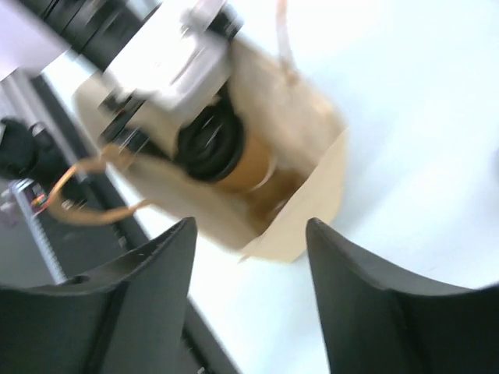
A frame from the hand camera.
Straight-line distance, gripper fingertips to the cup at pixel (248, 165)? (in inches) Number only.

7.4

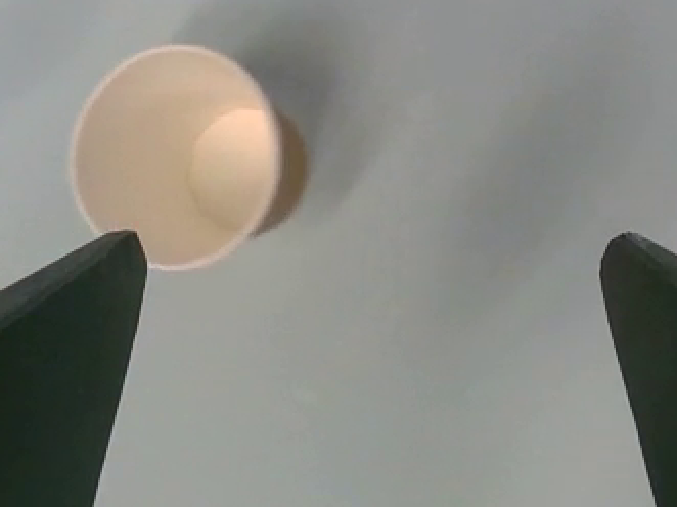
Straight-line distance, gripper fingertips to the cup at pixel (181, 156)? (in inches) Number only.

9.9

